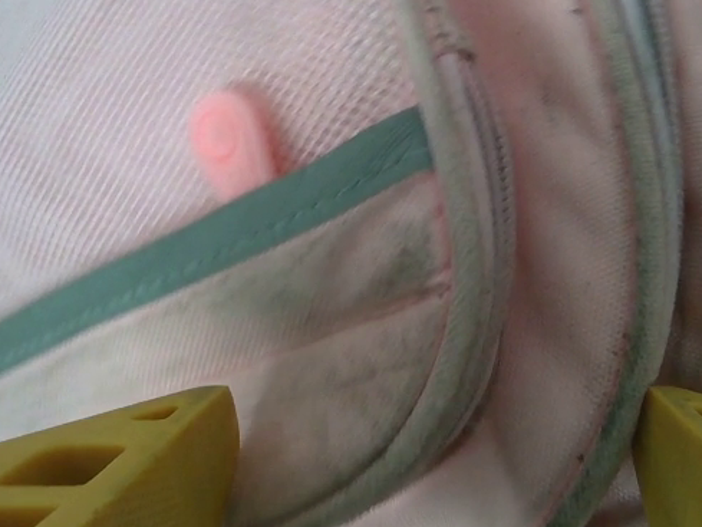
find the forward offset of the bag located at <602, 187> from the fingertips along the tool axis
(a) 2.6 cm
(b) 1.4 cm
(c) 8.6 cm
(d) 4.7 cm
(b) 1.4 cm

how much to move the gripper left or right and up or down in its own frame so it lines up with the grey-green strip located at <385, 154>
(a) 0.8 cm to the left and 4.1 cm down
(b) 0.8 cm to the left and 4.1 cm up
(b) 0.8 cm to the left and 4.1 cm up

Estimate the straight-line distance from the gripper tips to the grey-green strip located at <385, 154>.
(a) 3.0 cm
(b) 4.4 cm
(b) 4.4 cm

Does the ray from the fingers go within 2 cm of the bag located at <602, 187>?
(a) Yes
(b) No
(b) No

